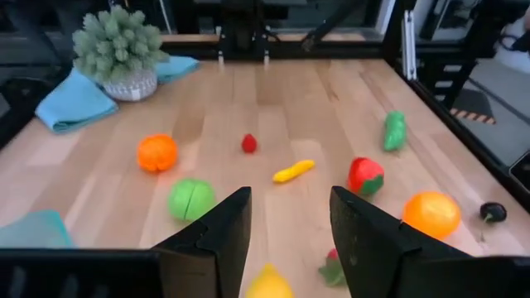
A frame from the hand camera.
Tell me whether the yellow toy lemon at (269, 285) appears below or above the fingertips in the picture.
below
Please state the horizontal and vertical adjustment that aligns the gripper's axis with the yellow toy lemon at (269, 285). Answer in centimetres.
left by 1 centimetre, down by 12 centimetres
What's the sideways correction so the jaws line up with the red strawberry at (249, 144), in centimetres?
left by 4 centimetres
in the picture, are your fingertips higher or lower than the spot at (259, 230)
higher
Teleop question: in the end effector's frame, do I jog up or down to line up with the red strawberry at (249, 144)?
down
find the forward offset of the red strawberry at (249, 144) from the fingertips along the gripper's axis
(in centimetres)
27 centimetres
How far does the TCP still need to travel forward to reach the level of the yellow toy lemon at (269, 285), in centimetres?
7 centimetres
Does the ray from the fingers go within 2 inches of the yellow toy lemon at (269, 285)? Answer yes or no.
no
